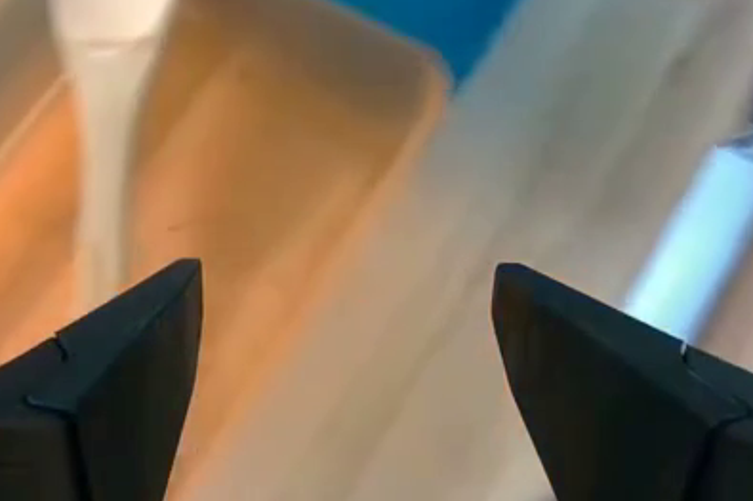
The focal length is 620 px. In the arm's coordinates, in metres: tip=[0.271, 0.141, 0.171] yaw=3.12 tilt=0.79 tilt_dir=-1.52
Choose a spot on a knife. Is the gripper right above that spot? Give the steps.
Knife: at (715, 223)
Where the gripper would land: (348, 406)
Gap right in the image ≈ 0.159 m
Gap up in the image ≈ 0.069 m
Image right, in the arm's axes = (cos(yaw), sin(yaw)) = (cos(3.12), sin(3.12)) = (-1.000, 0.022)
Image up, in the arm's axes = (-sin(yaw), cos(yaw)) = (-0.022, -1.000)
Move = gap right · image right + gap up · image up = 0.159 · (-1.000, 0.022) + 0.069 · (-0.022, -1.000) = (-0.161, -0.066) m
New position = tip + move = (0.271, 0.141) + (-0.161, -0.066) = (0.110, 0.075) m
Length of the move = √((-0.161)² + (-0.066)²) = 0.174 m
Lined up (within 0.02 m)? 0.174 ≥ 0.02, so no
